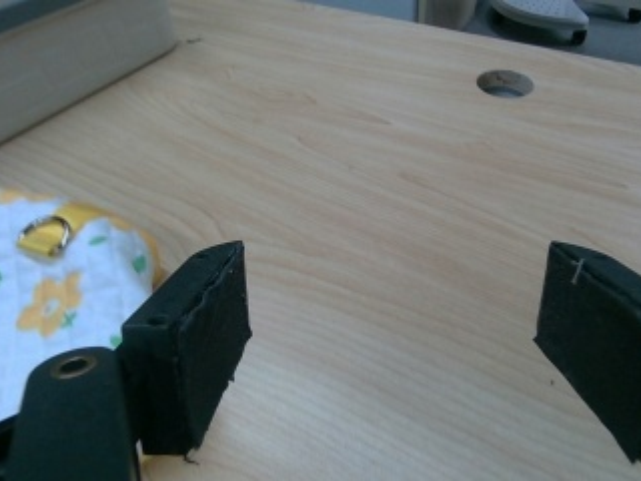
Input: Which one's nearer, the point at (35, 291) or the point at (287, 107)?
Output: The point at (35, 291).
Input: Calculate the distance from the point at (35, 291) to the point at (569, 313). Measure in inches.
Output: 8.4 in.
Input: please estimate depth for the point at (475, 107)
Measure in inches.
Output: 13.9 in.
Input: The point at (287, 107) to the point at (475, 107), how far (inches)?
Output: 6.3 in.
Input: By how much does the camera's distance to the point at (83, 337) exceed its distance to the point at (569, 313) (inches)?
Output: 3.9 in.
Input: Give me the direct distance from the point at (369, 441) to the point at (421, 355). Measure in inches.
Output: 1.9 in.
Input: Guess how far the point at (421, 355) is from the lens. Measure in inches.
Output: 8.4 in.
